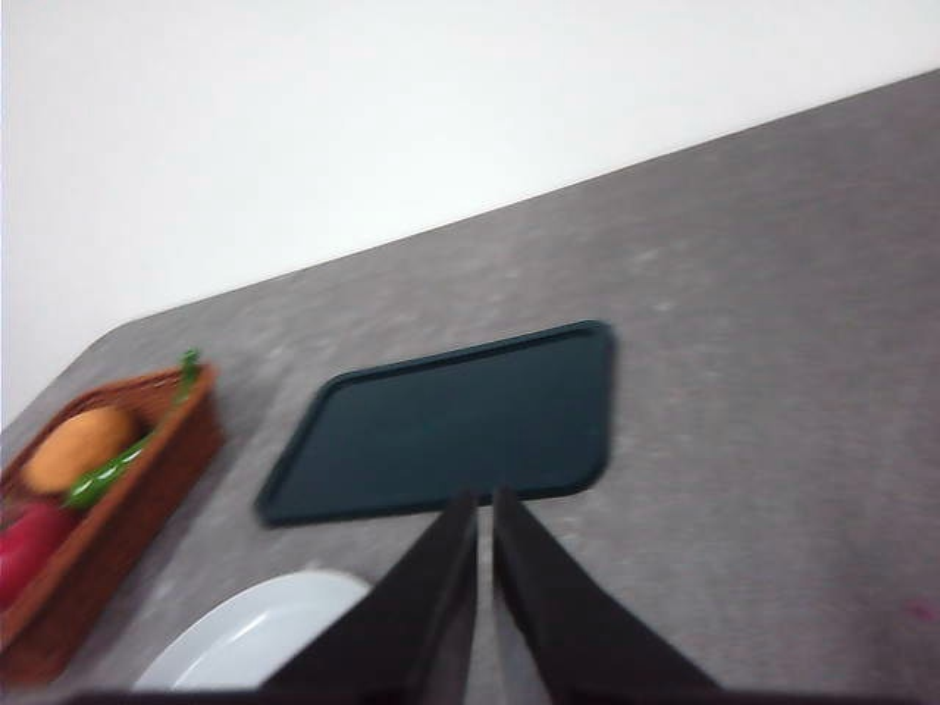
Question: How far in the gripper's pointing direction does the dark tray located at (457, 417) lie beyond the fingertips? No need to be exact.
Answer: 32 centimeters.

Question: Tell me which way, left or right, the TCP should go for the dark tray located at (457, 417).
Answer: Left.

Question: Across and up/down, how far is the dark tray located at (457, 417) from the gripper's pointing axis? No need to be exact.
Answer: Left by 2 centimeters / down by 15 centimeters.

